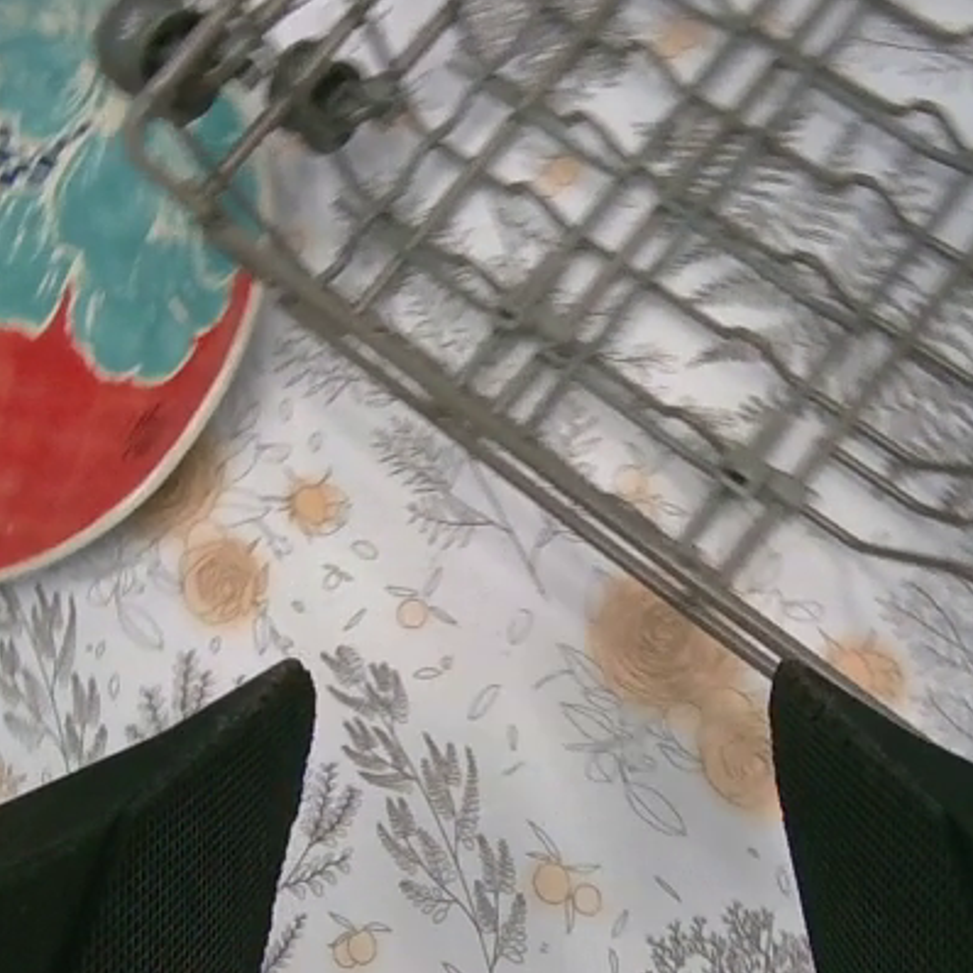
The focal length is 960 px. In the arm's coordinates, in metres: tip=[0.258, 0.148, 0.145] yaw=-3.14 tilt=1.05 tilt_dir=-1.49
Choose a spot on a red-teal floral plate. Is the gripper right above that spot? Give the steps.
Red-teal floral plate: at (3, 328)
Spot straight below the gripper: (603, 703)
Gap right in the image ≈ -0.201 m
Gap up in the image ≈ 0.124 m
Image right, in the arm's axes = (cos(yaw), sin(yaw)) = (cos(-3.14), sin(-3.14)) = (-1.000, -0.002)
Image up, in the arm's axes = (-sin(yaw), cos(yaw)) = (0.002, -1.000)
Move = gap right × image right + gap up × image up = -0.201 × (-1.000, -0.002) + 0.124 × (0.002, -1.000) = (0.201, -0.124) m
Goal = tip + move = (0.258, 0.148) + (0.201, -0.124) = (0.459, 0.024) m
Distance to move = √(0.201² + (-0.124)²) = 0.236 m
Lined up (within 0.02 m)? 0.236 ≥ 0.02, so no
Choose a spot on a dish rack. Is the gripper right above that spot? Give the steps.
Dish rack: at (932, 267)
Spot straight below the gripper: (603, 703)
Gap right in the image ≈ 0.098 m
Gap up in the image ≈ 0.127 m
Image right, in the arm's axes = (cos(yaw), sin(yaw)) = (cos(-3.14), sin(-3.14)) = (-1.000, -0.002)
Image up, in the arm's axes = (-sin(yaw), cos(yaw)) = (0.002, -1.000)
Move = gap right × image right + gap up × image up = 0.098 × (-1.000, -0.002) + 0.127 × (0.002, -1.000) = (-0.098, -0.127) m
Goal = tip + move = (0.258, 0.148) + (-0.098, -0.127) = (0.160, 0.021) m
Distance to move = √((-0.098)² + (-0.127)²) = 0.160 m
Lined up (within 0.02 m)? 0.160 ≥ 0.02, so no
